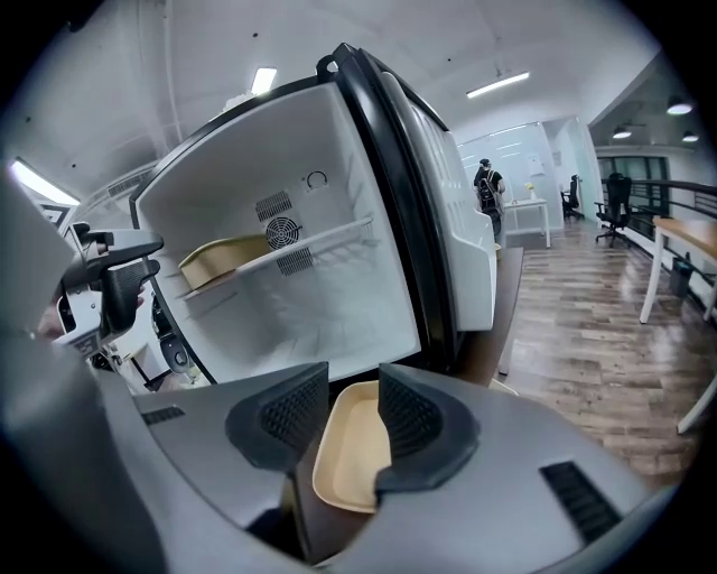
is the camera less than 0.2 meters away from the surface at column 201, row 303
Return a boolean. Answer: false
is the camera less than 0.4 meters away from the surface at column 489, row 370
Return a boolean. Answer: true
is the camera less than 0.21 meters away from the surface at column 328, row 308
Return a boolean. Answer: false
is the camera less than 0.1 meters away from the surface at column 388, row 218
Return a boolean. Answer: false
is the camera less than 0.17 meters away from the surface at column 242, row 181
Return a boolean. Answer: false
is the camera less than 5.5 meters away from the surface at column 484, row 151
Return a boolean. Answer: true
